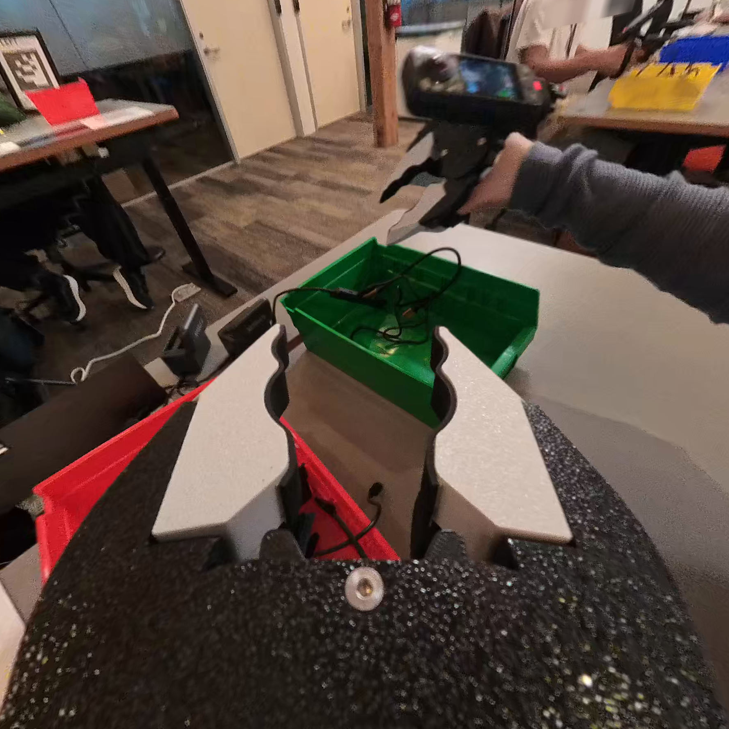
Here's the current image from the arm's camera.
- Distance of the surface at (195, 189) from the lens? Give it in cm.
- approximately 321.2 cm
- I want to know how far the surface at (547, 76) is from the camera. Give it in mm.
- approximately 1432 mm
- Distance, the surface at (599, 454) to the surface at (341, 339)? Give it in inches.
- approximately 12.8 in
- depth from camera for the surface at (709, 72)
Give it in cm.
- approximately 122.9 cm
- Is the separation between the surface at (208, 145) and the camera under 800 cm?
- yes
